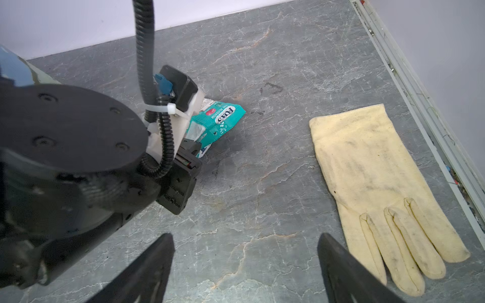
If the photo were rotated 360 degrees, which side would the cream fabric glove end up on, left or right?
1) right
2) left
1
Moving rightward in the image from the teal packet located at (219, 116), is the gripper heading away from or toward the cream fabric glove?
1) away from
2) toward
2
